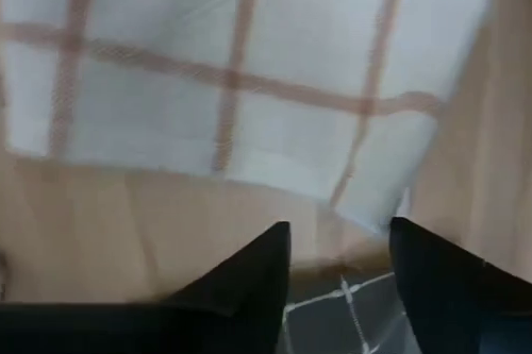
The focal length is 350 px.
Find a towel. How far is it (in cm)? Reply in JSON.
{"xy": [270, 82], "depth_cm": 15.5}
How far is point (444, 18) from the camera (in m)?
0.158
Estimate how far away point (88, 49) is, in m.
0.140
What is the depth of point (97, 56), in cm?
14.1
